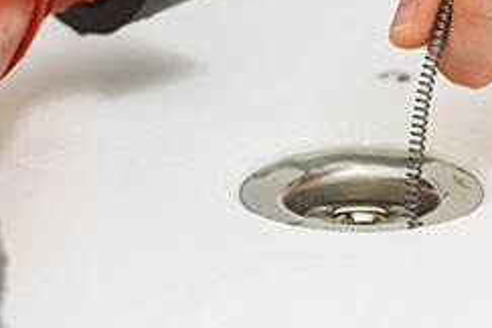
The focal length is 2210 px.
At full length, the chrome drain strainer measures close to 0.070 meters.
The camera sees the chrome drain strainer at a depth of 0.636 meters.
